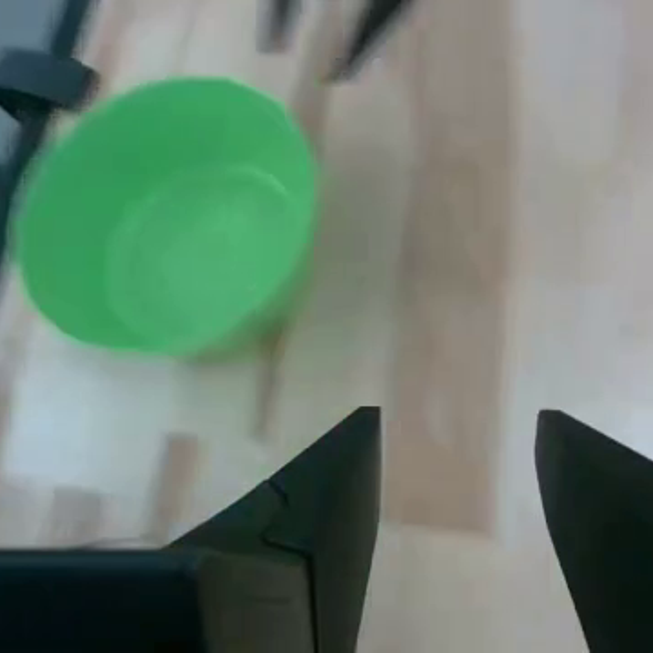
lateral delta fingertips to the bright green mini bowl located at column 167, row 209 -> Left 12.2 centimetres
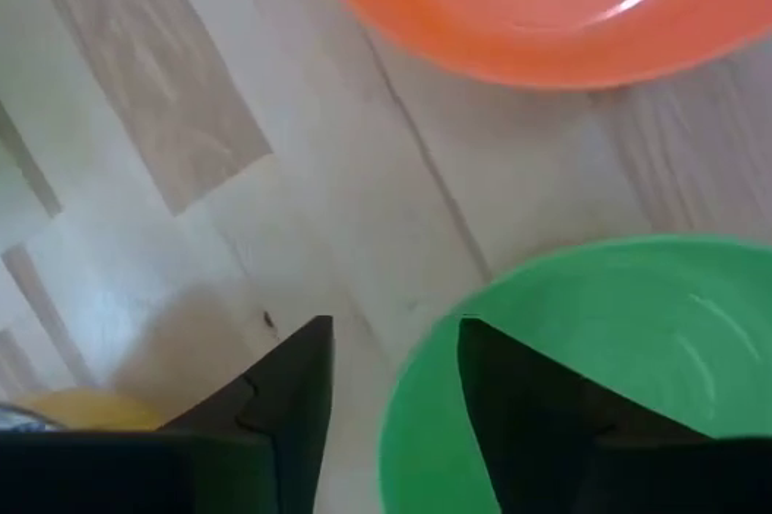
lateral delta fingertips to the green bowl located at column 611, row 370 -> Right 6.1 centimetres
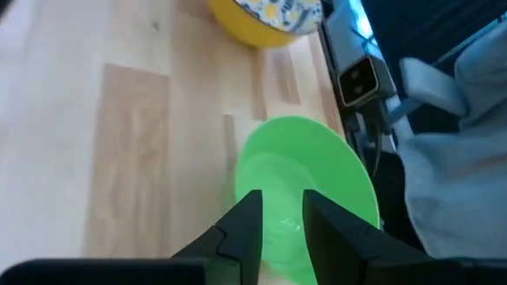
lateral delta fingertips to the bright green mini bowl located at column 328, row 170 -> Right 4.7 centimetres
